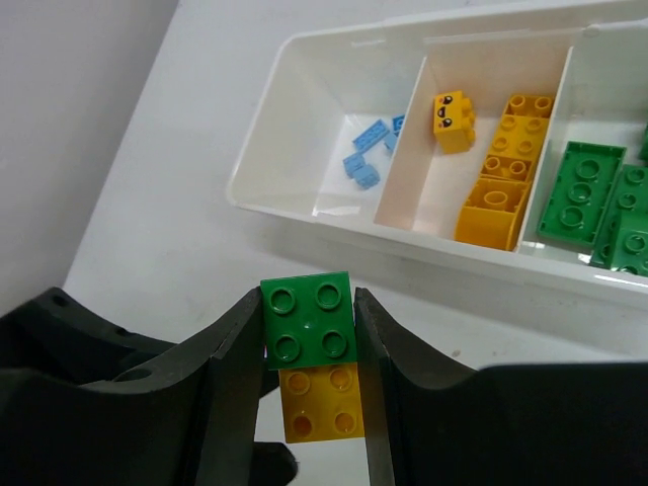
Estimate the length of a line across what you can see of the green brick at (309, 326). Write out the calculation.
True size: about 3.1 cm
Endpoints: (304, 277), (313, 365)
Size in pixels = sqrt((313 - 304)^2 + (365 - 277)^2) = 88 px
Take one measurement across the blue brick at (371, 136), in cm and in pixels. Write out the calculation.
True size: about 3.2 cm
Endpoints: (356, 149), (385, 125)
Size in pixels = sqrt((385 - 356)^2 + (149 - 125)^2) = 38 px
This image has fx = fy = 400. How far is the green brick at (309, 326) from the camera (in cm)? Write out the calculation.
Distance from the camera = focal length * true size / size in pixels = 400 * 3.1 / 88 = 14.1 cm
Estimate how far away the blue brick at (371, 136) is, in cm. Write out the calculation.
Distance from the camera = focal length * true size / size in pixels = 400 * 3.2 / 38 = 33.7 cm
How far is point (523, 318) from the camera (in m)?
0.26
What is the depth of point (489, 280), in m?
0.27
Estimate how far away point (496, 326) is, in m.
0.26
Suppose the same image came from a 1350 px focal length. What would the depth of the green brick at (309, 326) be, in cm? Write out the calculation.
Distance from the camera = focal length * true size / size in pixels = 1350 * 3.1 / 88 = 47.6 cm
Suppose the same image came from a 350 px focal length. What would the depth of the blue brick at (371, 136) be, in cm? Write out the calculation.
Distance from the camera = focal length * true size / size in pixels = 350 * 3.2 / 38 = 29.5 cm
